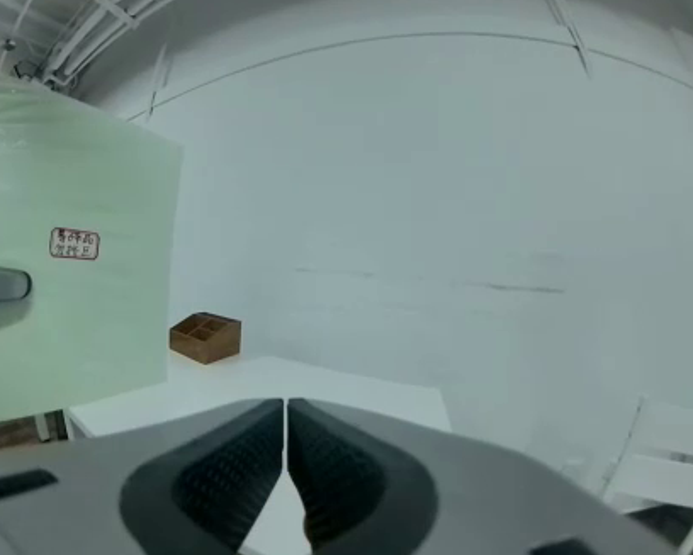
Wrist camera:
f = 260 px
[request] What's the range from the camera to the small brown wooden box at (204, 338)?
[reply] About 0.733 meters.
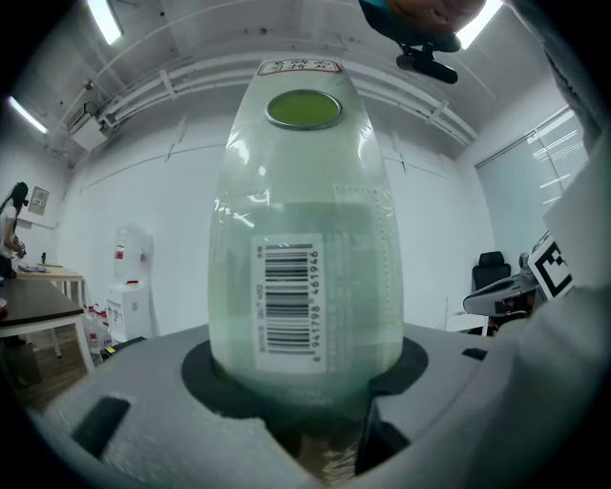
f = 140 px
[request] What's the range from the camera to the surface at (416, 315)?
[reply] About 1.048 meters.
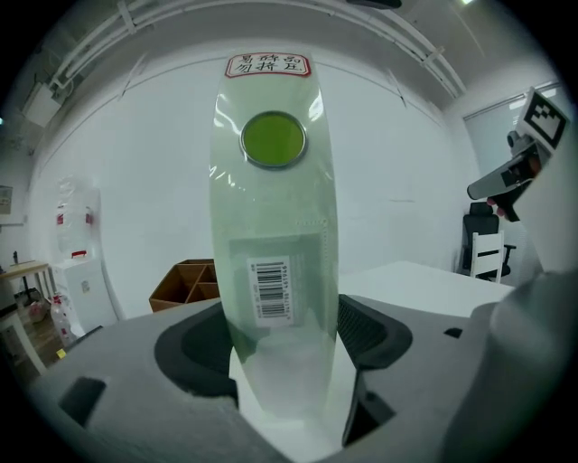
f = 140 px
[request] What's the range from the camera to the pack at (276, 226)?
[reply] About 0.062 meters.
